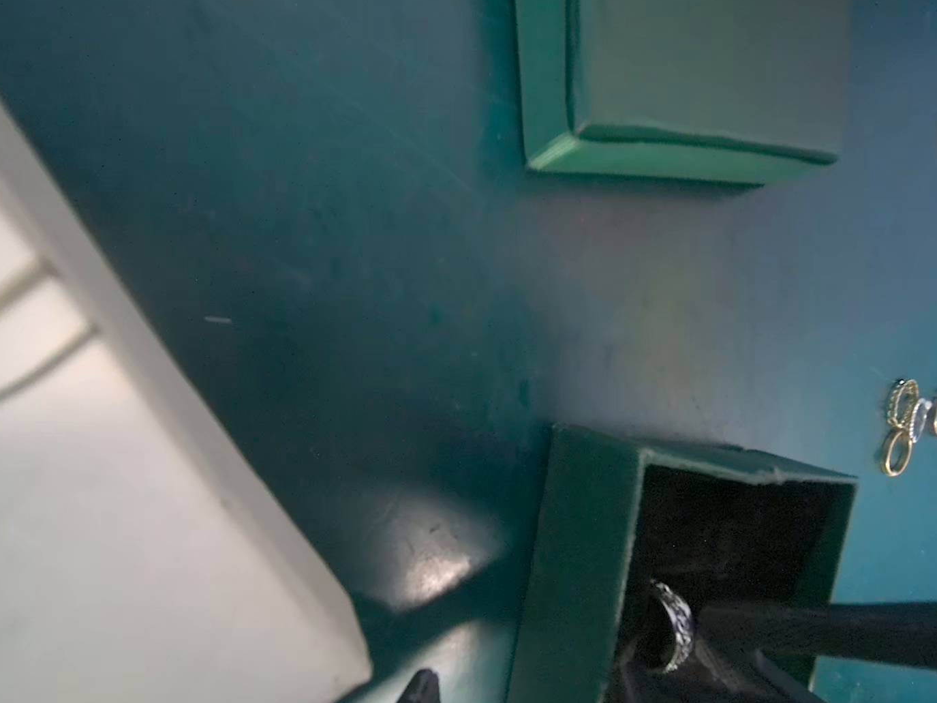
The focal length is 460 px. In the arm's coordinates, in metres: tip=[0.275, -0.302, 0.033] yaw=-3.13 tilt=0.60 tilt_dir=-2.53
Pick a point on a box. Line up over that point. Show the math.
Box: at (580, 576)
Going straight down, the gripper lands at: (490, 616)
Offset right in the picture ≈ 0.014 m
Offset up in the picture ≈ 0.014 m
Picture right, in the arm's axes = (cos(yaw), sin(yaw)) = (cos(-3.13), sin(-3.13)) = (-1.000, -0.012)
Picture up, in the arm's axes = (-sin(yaw), cos(yaw)) = (0.012, -1.000)
Move = offset right × picture right + offset up × picture up = 0.014 × (-1.000, -0.012) + 0.014 × (0.012, -1.000) = (-0.014, -0.014) m
New position = tip + move = (0.275, -0.302) + (-0.014, -0.014) = (0.261, -0.316) m
Length of the move = √((-0.014)² + (-0.014)²) = 0.01980 m
Lined up before moving (within 0.02 m)? 0.01980 < 0.02, so yes
